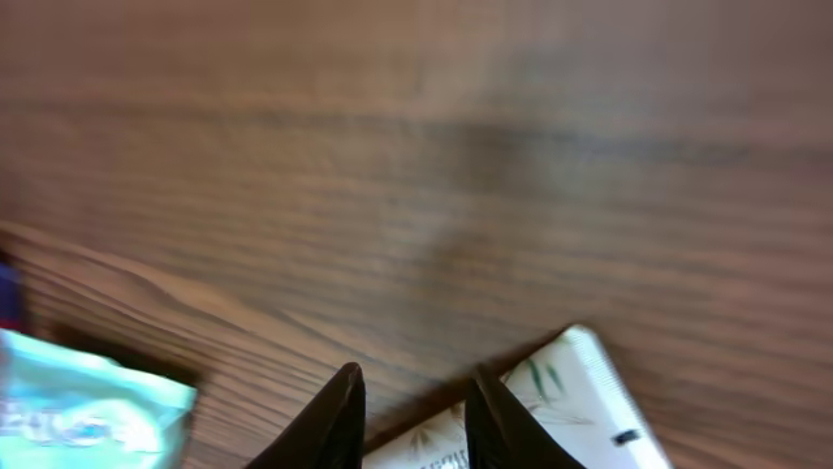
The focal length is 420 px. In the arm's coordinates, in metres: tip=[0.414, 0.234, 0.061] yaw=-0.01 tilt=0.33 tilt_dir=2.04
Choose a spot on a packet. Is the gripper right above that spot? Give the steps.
Packet: at (94, 412)
Where the gripper would land: (440, 300)
Error right in the picture ~ -0.137 m
Error up in the picture ~ -0.048 m
Picture right, in the arm's axes = (cos(yaw), sin(yaw)) = (cos(-0.01), sin(-0.01)) = (1.000, -0.010)
Picture up, in the arm's axes = (-sin(yaw), cos(yaw)) = (0.010, 1.000)
Move = error right * picture right + error up * picture up = -0.137 * (1.000, -0.010) + (-0.048) * (0.010, 1.000) = (-0.137, -0.047) m
Target = tip + move = (0.414, 0.234) + (-0.137, -0.047) = (0.277, 0.187) m
Length of the move = sqrt((-0.137)**2 + (-0.047)**2) = 0.145 m
Lined up (within 0.02 m)? 0.145 >= 0.02, so no
